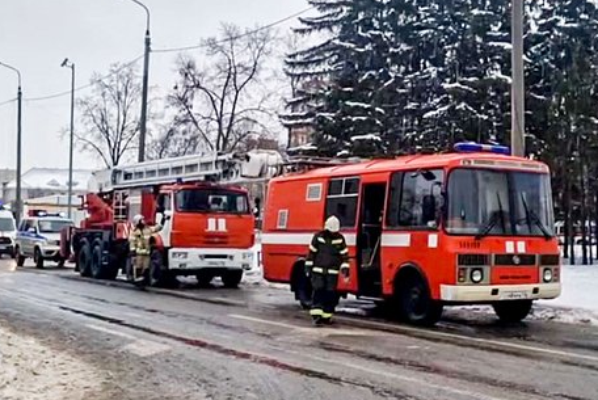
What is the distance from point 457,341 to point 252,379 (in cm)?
392

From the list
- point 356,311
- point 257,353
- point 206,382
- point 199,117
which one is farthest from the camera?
point 199,117

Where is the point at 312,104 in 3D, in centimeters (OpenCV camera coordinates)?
(64, -444, 4079)

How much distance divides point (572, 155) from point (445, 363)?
24175 millimetres

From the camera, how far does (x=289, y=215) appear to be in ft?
56.3

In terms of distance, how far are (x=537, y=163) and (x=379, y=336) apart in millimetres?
4058

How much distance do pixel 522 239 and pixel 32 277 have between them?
17249mm

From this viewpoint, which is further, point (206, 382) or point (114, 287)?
point (114, 287)

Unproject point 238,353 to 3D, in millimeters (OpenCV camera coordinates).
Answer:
(-720, 1812, 10331)

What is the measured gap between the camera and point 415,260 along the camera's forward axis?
1347 centimetres

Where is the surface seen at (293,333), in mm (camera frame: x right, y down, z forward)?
(-83, 1888, 12347)

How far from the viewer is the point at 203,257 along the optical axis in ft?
71.2

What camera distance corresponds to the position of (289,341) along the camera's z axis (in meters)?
11.5

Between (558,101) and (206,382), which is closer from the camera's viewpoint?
(206,382)

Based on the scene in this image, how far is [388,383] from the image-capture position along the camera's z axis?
8295 mm

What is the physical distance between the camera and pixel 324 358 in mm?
9895

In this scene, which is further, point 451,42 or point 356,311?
point 451,42

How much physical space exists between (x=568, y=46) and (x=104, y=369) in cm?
3095

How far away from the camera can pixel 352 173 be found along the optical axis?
1542 cm

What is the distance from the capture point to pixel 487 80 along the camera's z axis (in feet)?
104

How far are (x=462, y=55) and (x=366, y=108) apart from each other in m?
4.38

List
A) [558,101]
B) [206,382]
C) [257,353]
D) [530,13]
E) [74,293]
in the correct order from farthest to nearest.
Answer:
[530,13], [558,101], [74,293], [257,353], [206,382]

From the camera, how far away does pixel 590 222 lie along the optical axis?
36664 millimetres
